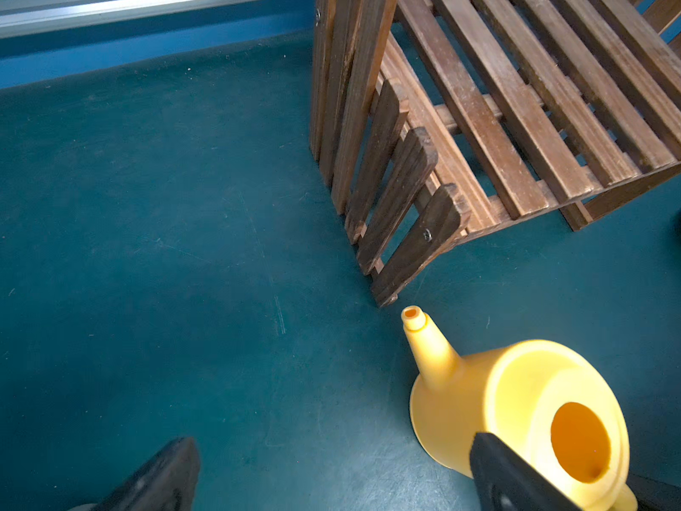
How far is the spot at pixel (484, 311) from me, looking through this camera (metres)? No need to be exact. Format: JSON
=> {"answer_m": 0.31}
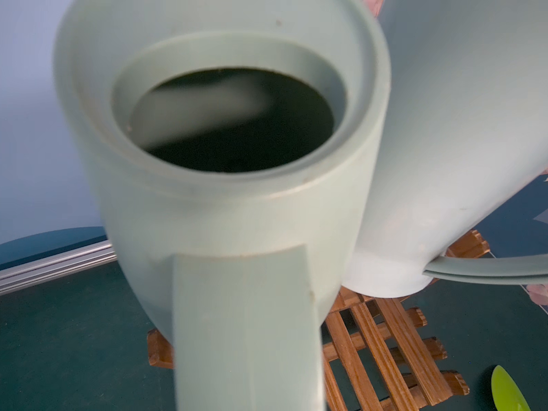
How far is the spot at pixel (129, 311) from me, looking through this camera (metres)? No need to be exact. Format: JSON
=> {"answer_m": 0.42}
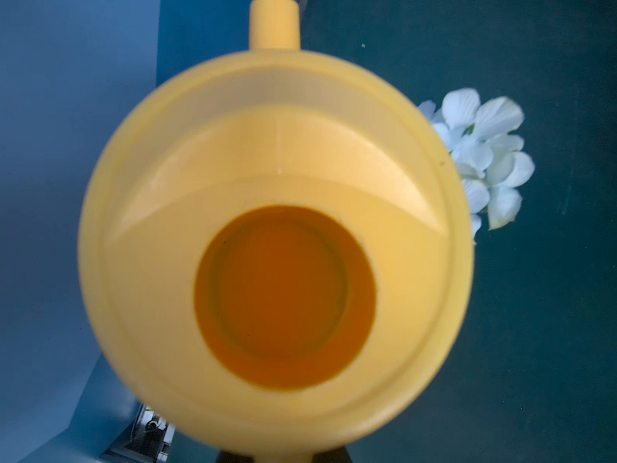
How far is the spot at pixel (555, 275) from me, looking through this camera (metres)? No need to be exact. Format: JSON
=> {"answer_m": 0.28}
